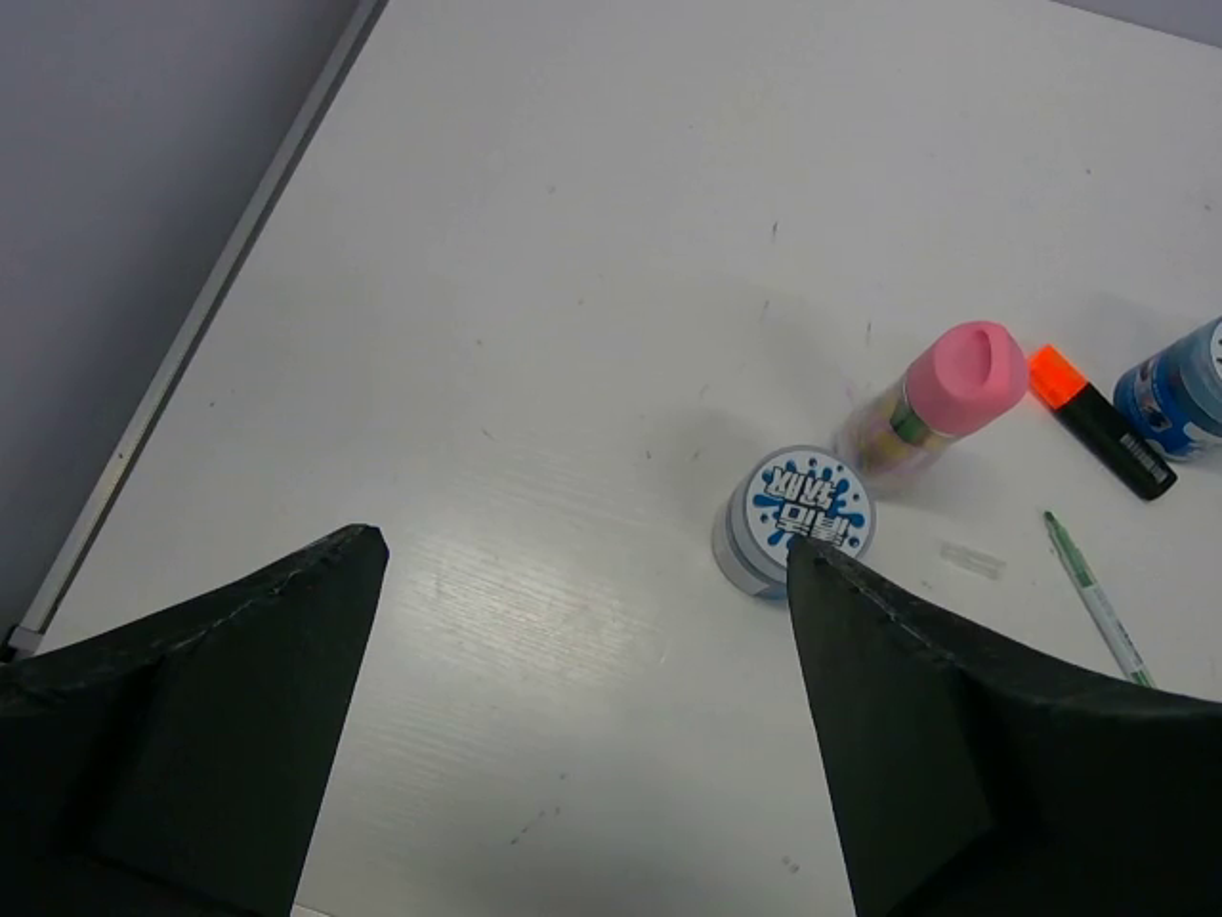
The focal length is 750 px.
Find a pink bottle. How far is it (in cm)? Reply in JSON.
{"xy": [969, 377], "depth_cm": 30.5}
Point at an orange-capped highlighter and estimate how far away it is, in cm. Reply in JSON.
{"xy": [1089, 415], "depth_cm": 42.7}
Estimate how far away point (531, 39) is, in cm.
50.6
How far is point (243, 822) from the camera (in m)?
0.10
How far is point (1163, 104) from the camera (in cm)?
51.9
